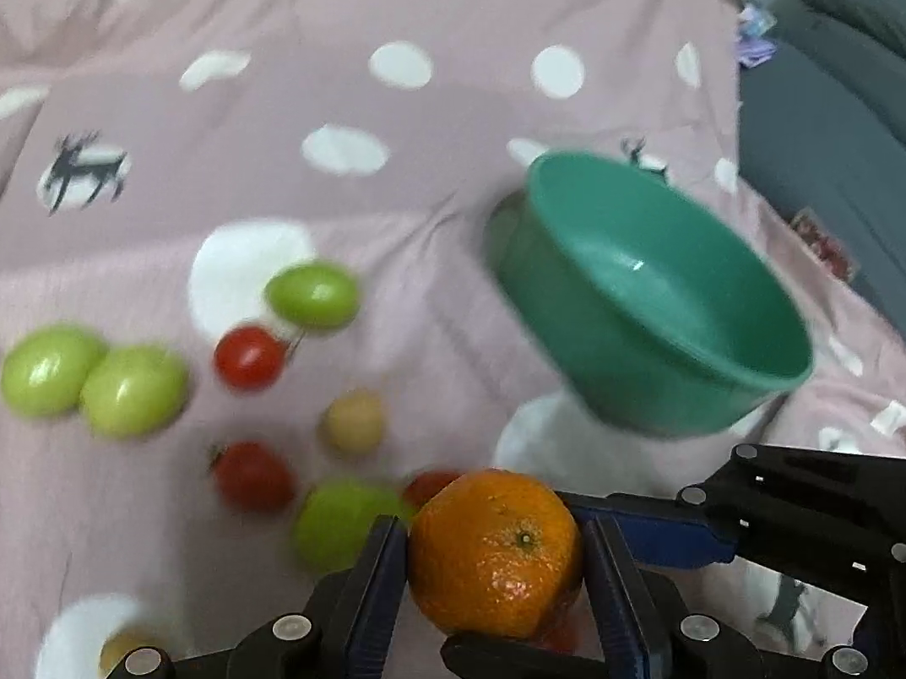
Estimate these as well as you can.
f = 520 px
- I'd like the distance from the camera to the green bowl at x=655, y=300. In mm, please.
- 379 mm
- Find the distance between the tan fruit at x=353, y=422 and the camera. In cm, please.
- 19.8 cm
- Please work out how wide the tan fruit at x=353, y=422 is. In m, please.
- 0.028 m
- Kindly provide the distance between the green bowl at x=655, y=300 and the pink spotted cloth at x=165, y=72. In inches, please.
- 19.1 in
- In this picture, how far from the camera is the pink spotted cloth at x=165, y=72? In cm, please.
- 33.8 cm
